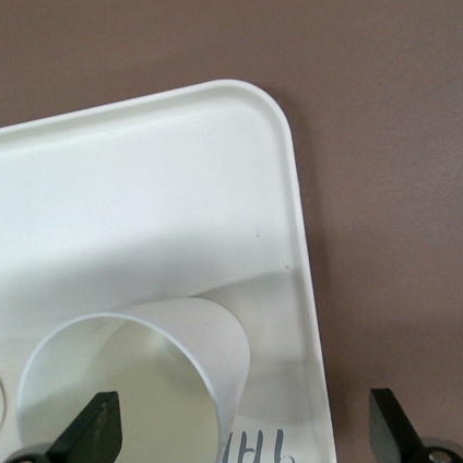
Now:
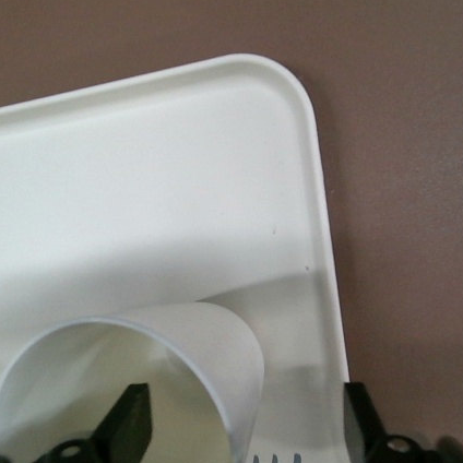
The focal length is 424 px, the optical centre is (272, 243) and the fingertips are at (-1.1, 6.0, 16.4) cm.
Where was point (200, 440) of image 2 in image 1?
[193, 421]
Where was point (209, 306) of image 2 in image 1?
[201, 301]
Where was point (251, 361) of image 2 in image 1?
[238, 350]
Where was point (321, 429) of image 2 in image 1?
[300, 407]
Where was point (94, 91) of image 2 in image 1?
[94, 112]
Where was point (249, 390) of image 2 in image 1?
[237, 377]
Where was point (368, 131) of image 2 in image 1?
[339, 147]
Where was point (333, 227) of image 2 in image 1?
[309, 231]
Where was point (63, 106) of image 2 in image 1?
[66, 124]
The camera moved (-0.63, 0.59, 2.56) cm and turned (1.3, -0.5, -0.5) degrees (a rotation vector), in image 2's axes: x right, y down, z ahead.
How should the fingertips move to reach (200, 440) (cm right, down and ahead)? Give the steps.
Match in image 1: (193, 421)
Lens distortion: small
With the camera's turn undone = (193, 421) rotated by (-1.3, 0.5, 0.5) degrees = (194, 431)
Parallax in y = 431 - 440 = -9 px, too small to triangulate
Depth by eye ≈ 18.2 cm
Right of the camera = (x - centre x) × depth / focal length = (200 - 272) × 18.2 / 424 = -3.1 cm
Down from the camera = (y - centre y) × depth / focal length = (440 - 243) × 18.2 / 424 = 8.5 cm
From the fingertips = (right, down, depth) - fingertips = (-3.1, 8.5, 18.2) - (-1.1, 6.0, 16.4) = (-2.0, 2.5, 1.8) cm
Between the fingers? no
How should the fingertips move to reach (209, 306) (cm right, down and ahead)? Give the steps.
Match in image 1: (201, 301)
Lens distortion: small
With the camera's turn undone = (201, 301) rotated by (-1.3, 0.5, 0.5) degrees = (204, 310)
Parallax in x = 204 - 209 = -5 px, too small to triangulate
Depth by eye ≈ 19.0 cm
Right of the camera = (x - centre x) × depth / focal length = (209 - 272) × 19.0 / 424 = -2.8 cm
Down from the camera = (y - centre y) × depth / focal length = (306 - 243) × 19.0 / 424 = 2.8 cm
From the fingertips = (right, down, depth) - fingertips = (-2.8, 2.8, 19.0) - (-1.1, 6.0, 16.4) = (-1.7, -3.2, 2.6) cm
Between the fingers? no
